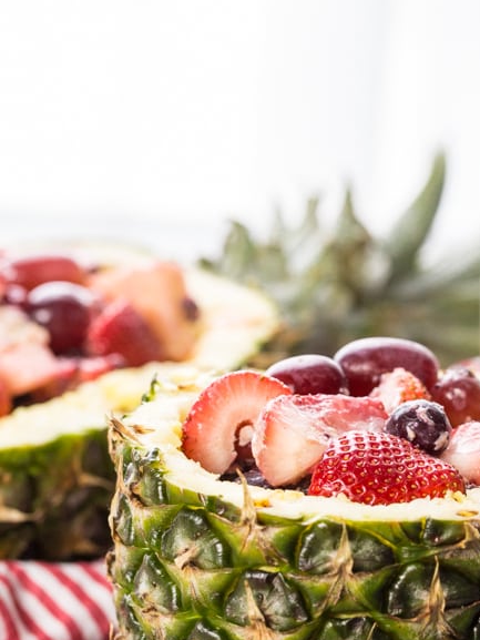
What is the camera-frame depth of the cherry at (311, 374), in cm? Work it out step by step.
Opposite edges: (267, 375), (343, 374)
Real size parallel to the image plane ≈ 2.0 cm
Apparent size = √((343 − 267)² + (375 − 374)²) = 76 px
Focal length ≈ 2860 px
Depth = focal length × real size ÷ apparent size = 2860 × 2.0 ÷ 76 = 75.3 cm
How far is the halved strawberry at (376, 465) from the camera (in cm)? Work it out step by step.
Opposite edges: (308, 483), (464, 483)
Real size parallel to the image plane ≈ 3.8 cm
Apparent size = 464 − 308 = 156 px
Depth = focal length × real size ÷ apparent size = 2860 × 3.8 ÷ 156 = 69.7 cm
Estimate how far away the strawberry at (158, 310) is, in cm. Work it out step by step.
Opposite edges: (101, 271), (188, 358)
Real size parallel to the image plane ≈ 3.8 cm
Apparent size = √((188 − 101)² + (358 − 271)²) = 123 px
Depth = focal length × real size ÷ apparent size = 2860 × 3.8 ÷ 123 = 88.4 cm
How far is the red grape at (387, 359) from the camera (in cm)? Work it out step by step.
Opposite edges: (338, 364), (436, 358)
Real size parallel to the image plane ≈ 2.6 cm
Apparent size = √((436 − 338)² + (364 − 358)²) = 98 px
Depth = focal length × real size ÷ apparent size = 2860 × 2.6 ÷ 98 = 75.9 cm
